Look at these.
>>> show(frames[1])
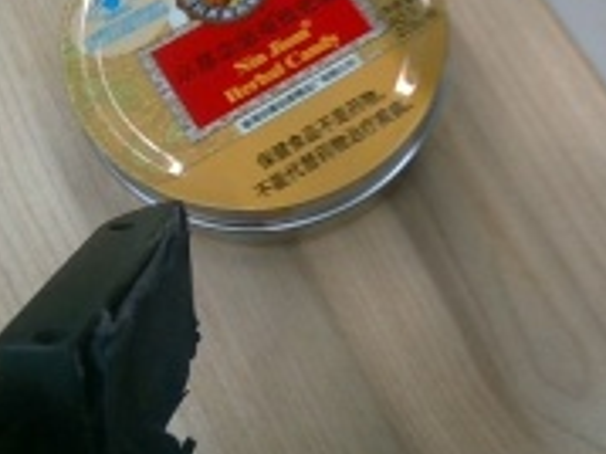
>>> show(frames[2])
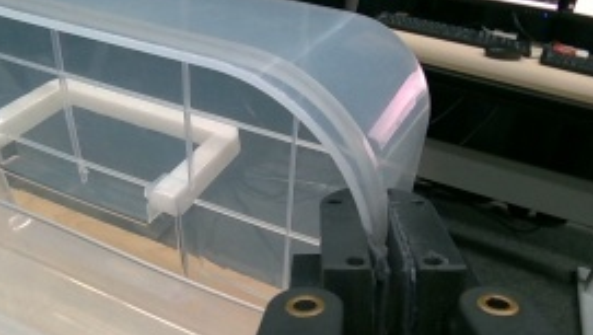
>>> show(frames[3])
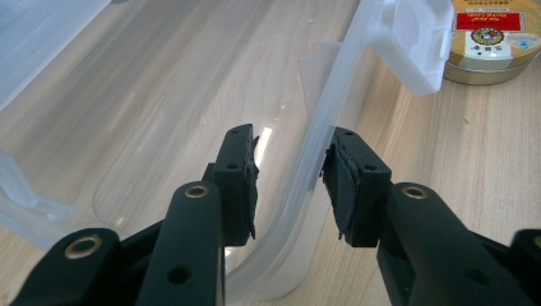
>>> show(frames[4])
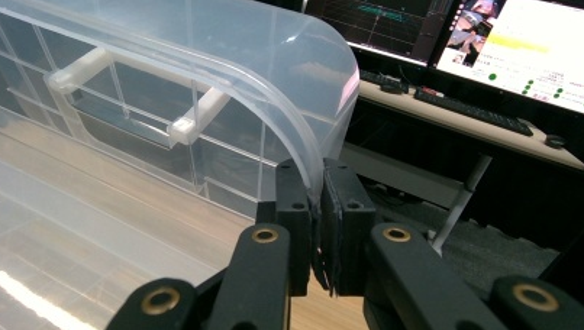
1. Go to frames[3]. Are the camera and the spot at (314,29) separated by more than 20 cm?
Yes
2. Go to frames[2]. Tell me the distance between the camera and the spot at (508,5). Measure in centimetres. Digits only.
134
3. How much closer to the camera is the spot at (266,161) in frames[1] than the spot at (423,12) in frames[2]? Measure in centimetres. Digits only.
138
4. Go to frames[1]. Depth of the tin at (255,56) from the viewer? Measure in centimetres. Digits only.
13
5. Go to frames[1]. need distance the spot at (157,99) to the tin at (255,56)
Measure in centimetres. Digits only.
2
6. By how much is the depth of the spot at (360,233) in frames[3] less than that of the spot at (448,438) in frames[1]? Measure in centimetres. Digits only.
5
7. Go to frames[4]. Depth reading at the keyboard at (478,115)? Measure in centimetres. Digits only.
124
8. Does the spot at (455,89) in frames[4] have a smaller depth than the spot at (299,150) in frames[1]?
No
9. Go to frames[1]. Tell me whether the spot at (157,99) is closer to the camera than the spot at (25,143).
Yes
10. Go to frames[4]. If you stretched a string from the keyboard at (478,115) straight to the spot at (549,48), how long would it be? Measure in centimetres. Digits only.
36
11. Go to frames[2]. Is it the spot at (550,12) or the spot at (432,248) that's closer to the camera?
spot at (432,248)
